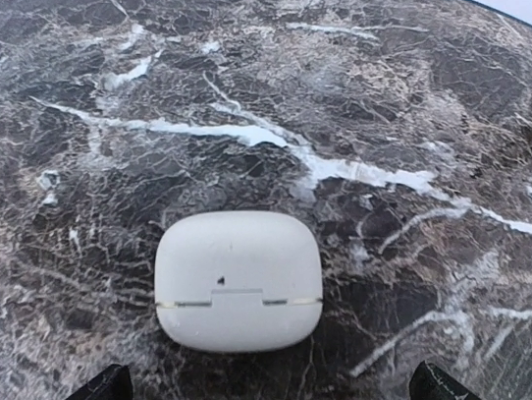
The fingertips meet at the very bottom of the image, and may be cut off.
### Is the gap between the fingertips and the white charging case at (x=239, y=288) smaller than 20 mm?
No

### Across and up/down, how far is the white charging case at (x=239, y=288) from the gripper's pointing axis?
9 mm left; 28 mm up

